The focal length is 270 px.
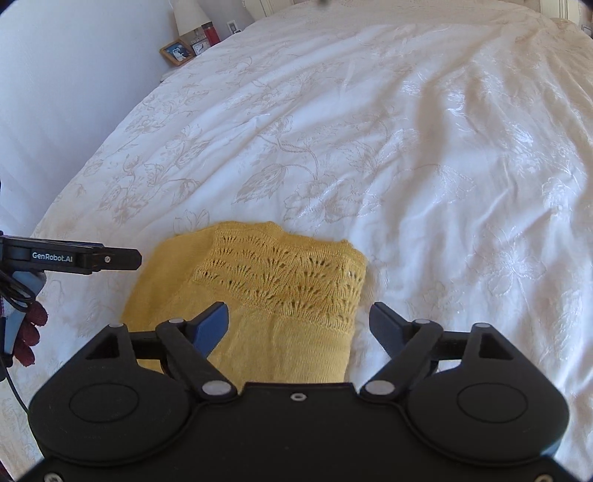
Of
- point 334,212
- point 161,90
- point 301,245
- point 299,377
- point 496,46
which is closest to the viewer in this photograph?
point 299,377

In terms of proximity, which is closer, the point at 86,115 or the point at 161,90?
the point at 161,90

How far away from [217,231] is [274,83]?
0.351 metres

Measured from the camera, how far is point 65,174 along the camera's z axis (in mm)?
947

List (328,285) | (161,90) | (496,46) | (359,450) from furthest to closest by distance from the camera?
(161,90)
(496,46)
(328,285)
(359,450)

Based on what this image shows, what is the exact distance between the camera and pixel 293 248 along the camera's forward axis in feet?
0.750

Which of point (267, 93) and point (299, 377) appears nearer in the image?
point (299, 377)

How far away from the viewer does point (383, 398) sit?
0.171 feet

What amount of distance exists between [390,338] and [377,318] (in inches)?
0.62

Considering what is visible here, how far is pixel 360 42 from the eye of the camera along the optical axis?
1.662 ft

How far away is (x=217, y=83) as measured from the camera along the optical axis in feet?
1.827

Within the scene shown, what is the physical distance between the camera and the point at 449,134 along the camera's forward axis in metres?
0.262

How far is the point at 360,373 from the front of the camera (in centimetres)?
17.4

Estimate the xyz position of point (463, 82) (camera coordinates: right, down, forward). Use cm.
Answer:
(27.0, -26.1, 34.0)

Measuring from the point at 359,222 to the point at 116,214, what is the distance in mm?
373

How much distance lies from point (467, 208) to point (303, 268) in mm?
155

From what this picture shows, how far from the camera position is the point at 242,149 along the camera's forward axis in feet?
1.149

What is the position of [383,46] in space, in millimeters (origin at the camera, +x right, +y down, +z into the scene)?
(186, -431, 478)

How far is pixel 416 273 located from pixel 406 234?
37 millimetres

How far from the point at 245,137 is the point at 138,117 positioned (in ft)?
1.394

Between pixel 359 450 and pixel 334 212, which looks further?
pixel 334 212

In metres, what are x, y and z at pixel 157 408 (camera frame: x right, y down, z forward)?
(-0.030, 0.035, 0.045)

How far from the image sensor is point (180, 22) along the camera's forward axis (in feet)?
3.787
